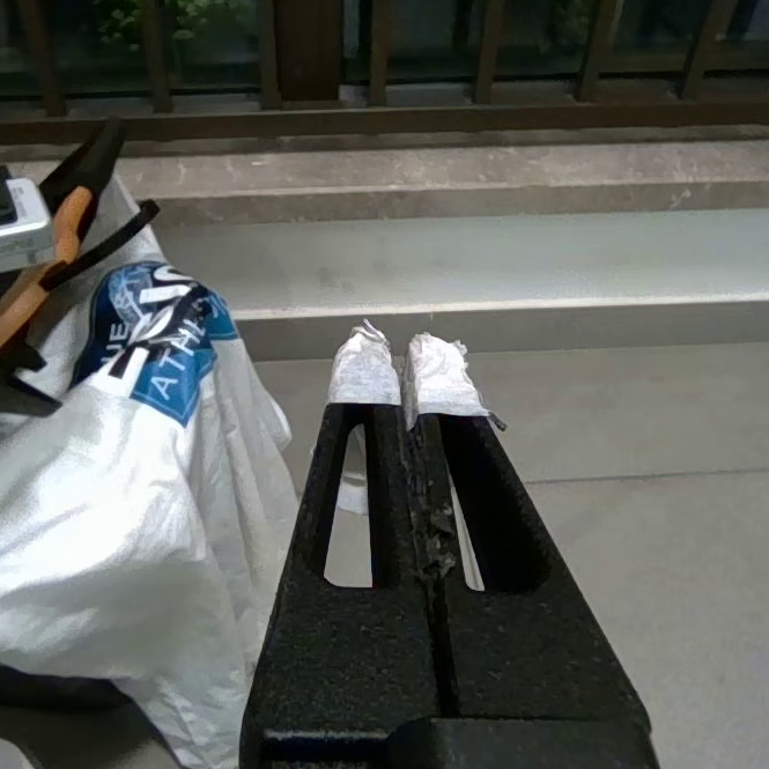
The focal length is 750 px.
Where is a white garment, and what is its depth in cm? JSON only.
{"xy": [76, 559], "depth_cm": 43.9}
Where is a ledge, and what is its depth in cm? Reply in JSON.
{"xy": [230, 189], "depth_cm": 85.5}
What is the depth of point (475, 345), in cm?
100.9
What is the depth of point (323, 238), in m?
0.919
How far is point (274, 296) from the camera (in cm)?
97.8
